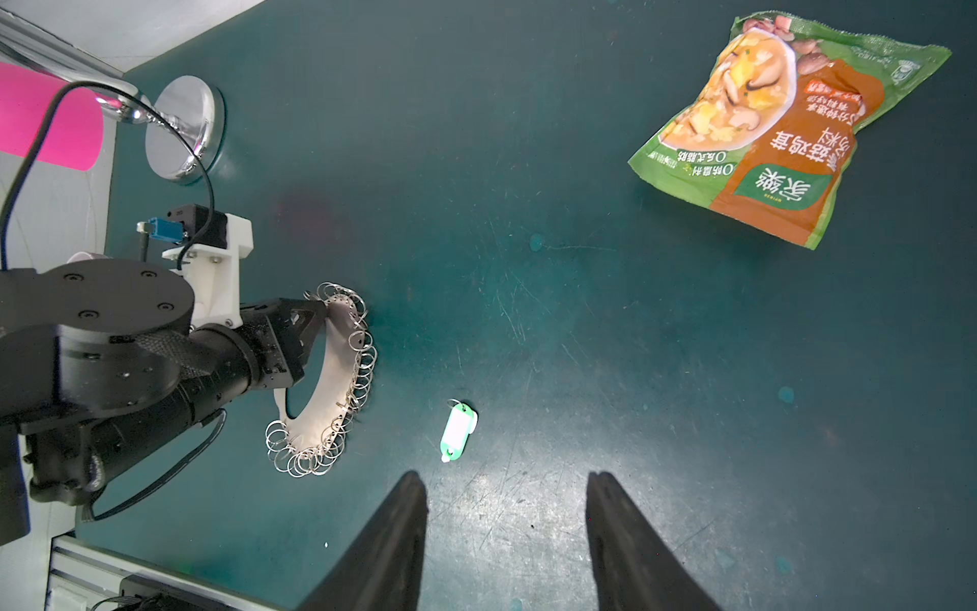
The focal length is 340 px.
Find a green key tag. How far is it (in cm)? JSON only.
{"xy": [463, 418], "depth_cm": 31.7}
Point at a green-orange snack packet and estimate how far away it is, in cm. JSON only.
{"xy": [751, 154], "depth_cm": 24.3}
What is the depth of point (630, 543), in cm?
7.0
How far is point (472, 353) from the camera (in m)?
0.323
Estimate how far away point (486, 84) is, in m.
0.356
